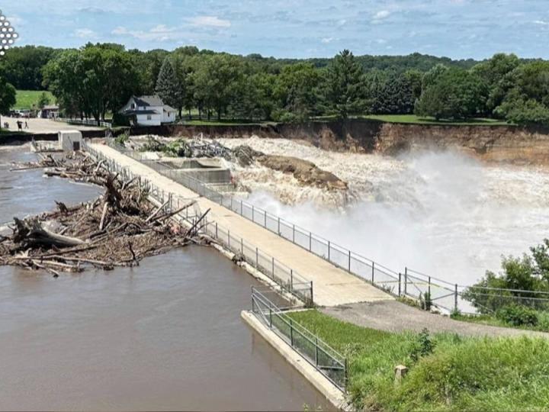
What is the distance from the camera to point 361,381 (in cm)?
1428

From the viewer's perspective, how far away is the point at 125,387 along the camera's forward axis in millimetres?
16296

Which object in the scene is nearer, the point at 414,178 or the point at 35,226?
the point at 35,226

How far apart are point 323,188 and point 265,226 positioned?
19.6 metres

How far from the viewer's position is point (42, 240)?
28.4 m

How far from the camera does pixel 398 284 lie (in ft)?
76.6

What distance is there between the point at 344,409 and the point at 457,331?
5.50 meters

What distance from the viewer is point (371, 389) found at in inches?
548

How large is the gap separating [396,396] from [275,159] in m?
53.6

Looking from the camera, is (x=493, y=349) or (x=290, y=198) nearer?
(x=493, y=349)

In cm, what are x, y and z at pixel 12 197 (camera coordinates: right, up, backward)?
(-1707, 57, -4379)

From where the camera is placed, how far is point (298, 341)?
1737cm

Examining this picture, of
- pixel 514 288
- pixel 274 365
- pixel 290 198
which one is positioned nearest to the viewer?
pixel 274 365

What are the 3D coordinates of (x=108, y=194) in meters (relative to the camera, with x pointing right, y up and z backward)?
(-8.18, 0.54, -33.25)

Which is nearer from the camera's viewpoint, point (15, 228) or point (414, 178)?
point (15, 228)

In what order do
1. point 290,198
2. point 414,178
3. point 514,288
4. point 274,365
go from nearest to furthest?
1. point 274,365
2. point 514,288
3. point 290,198
4. point 414,178

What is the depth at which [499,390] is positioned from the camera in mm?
12866

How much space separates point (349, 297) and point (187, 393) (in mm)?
7738

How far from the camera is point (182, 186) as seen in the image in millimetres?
44784

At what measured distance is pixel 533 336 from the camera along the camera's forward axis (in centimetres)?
1697

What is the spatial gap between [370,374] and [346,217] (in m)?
31.1

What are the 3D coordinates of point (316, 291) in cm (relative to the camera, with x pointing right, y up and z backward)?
(138, -285, -2263)

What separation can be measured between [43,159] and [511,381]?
5358cm
